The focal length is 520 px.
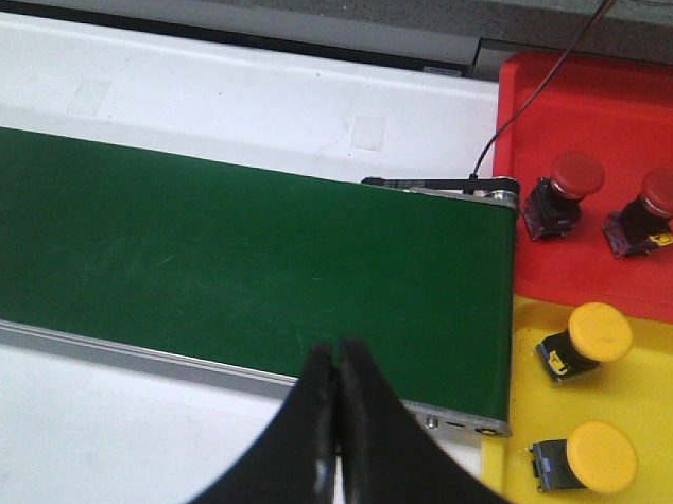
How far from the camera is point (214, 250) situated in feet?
1.163

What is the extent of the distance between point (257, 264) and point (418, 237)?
0.365 feet

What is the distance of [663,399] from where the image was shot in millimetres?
375

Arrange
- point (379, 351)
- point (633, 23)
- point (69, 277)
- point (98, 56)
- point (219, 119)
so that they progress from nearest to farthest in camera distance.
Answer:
point (379, 351) → point (69, 277) → point (633, 23) → point (219, 119) → point (98, 56)

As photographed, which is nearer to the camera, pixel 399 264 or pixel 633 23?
pixel 399 264

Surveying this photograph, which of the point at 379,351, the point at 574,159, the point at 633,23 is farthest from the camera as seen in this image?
the point at 633,23

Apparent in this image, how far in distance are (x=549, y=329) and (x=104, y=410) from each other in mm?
328

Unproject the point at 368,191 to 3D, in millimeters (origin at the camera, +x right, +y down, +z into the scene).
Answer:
(23, -44, 375)

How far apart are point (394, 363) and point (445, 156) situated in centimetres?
23.2

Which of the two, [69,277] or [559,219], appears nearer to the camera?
[69,277]

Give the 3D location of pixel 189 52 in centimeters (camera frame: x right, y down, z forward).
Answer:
(-15.3, -20.8, 54.2)

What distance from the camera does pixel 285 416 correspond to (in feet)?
0.272

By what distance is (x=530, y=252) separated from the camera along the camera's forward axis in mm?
427

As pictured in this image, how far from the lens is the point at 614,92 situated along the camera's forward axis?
1.613 ft

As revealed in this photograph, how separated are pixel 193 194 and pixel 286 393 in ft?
0.511

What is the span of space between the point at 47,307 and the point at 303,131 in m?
0.266

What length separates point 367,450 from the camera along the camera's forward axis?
0.240ft

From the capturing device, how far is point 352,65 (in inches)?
20.97

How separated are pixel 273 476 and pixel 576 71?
1.697 ft

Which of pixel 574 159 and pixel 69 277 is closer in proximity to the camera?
pixel 69 277

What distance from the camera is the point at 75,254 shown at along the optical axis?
354 mm

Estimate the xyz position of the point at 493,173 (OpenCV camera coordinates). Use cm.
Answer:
(12.9, -6.5, 43.0)

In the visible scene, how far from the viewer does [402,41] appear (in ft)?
1.679
